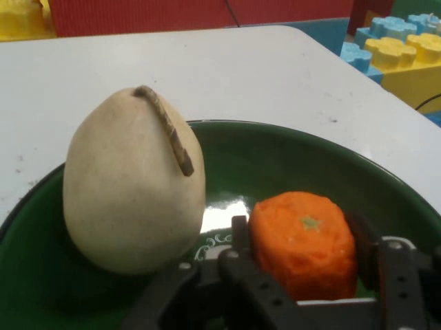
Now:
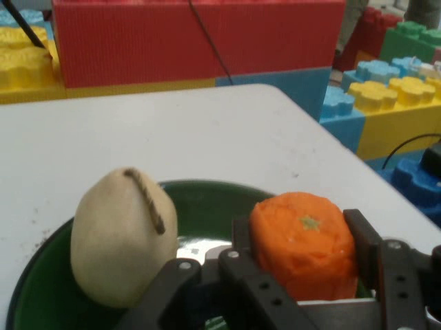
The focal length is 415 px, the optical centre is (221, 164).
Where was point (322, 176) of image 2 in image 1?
[365, 121]
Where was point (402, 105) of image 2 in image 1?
[420, 63]
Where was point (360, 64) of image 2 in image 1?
[374, 20]
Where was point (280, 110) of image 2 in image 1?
[306, 51]
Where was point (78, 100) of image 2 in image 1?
[70, 39]
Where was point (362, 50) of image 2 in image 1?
[371, 10]
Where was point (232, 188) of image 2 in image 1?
[265, 130]
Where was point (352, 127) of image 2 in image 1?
hidden
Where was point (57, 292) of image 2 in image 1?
[47, 255]
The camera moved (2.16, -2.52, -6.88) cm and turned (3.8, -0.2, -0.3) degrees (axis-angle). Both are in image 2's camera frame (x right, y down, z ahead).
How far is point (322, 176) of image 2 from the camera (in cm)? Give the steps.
Same point in image 1: (365, 121)
Lens distortion: small
Without the rotation = (365, 121) rotated by (-3.8, 0.2, 0.3) degrees = (366, 149)
Shift in x = 366 − 322 = 44 px
Pixels from centre = 366 − 221 = 145 px
Depth = (focal length × move right − pixels from centre × move ahead) ÷ shift = (415 × 2.16 − 145 × (-6.88)) ÷ 44 = (896.4 − (-997.6)) ÷ 44 = 1894 ÷ 44 = 43.0 cm
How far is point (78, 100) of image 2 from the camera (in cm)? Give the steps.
Same point in image 1: (70, 39)
Lens distortion: small
Without the rotation = (70, 39) rotated by (-3.8, 0.2, 0.3) degrees = (75, 68)
Shift in y = 68 − 100 = -32 px
Pixels from centre = 68 − 164 = -96 px
Depth = (focal length × move down − pixels from centre × move ahead) ÷ shift = (415 × (-2.52) − (-96) × (-6.88)) ÷ (-32) = (-1045.8 − 660.48) ÷ (-32) = -1706.28 ÷ (-32) = 53.3 cm
